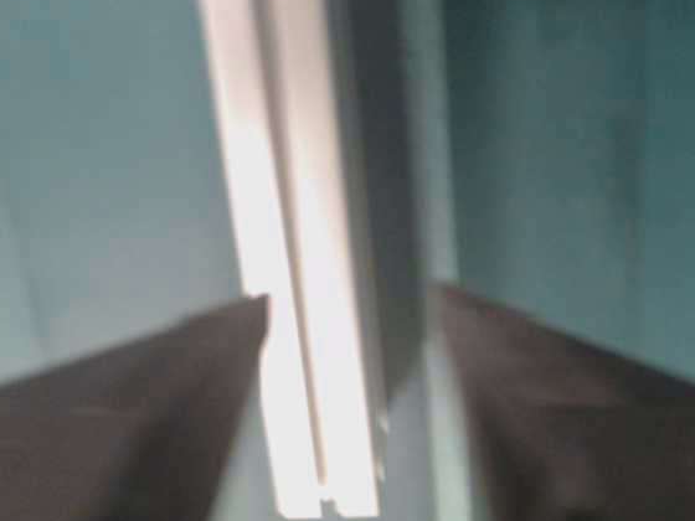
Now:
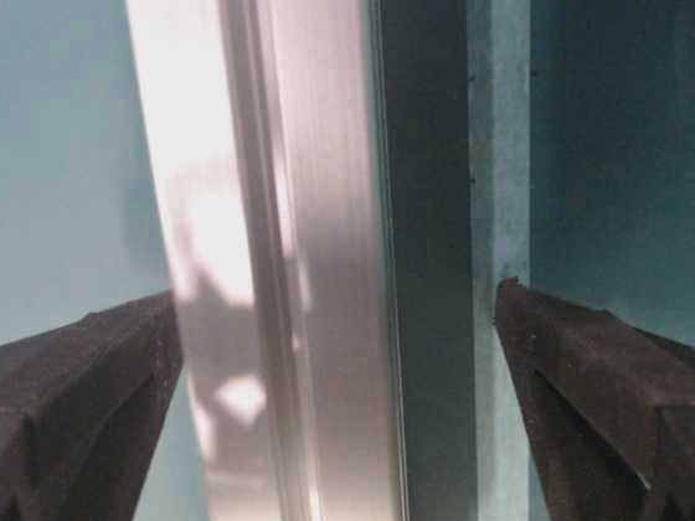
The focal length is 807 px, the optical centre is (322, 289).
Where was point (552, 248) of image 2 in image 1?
[464, 160]
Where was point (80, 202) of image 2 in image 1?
[165, 137]
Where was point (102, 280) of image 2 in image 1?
[178, 189]
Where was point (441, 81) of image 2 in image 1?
[388, 54]
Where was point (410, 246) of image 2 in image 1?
[373, 161]
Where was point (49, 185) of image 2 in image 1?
[145, 126]
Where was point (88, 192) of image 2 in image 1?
[170, 130]
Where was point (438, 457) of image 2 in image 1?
[398, 306]
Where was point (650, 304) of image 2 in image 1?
[529, 196]
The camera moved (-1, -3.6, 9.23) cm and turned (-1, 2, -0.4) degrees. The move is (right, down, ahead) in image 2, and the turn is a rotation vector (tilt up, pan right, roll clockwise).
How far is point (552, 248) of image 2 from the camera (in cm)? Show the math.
Same point in image 1: (464, 160)
Lens distortion: small
Corrected for the turn = (464, 160) rotated by (1, -2, 0.4) degrees = (436, 147)
Disparity in x = 436 - 552 = -116 px
Pixels from centre = 436 - 322 = 114 px
Depth = (focal length × move right - pixels from centre × move ahead) / disparity = (807 × (-1) - 114 × 9.23) / (-116) = (-807 - 1052.22) / (-116) = -1859.22 / (-116) = 16.0 cm
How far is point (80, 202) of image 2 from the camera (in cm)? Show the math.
Same point in image 1: (165, 137)
Lens distortion: small
Corrected for the turn = (165, 137) rotated by (1, -2, 0.4) degrees = (136, 120)
Disparity in y = 120 - 202 = -82 px
Pixels from centre = 120 - 289 = -169 px
Depth = (focal length × move down - pixels from centre × move ahead) / disparity = (807 × (-3.6) - (-169) × 9.23) / (-82) = (-2905.2 - (-1559.87)) / (-82) = -1345.33 / (-82) = 16.4 cm
